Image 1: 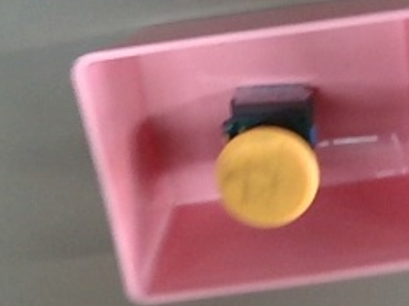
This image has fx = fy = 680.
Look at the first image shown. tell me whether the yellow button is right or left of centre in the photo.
Right
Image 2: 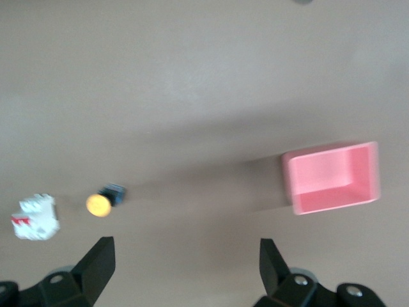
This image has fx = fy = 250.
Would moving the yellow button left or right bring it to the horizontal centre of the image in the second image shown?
Right
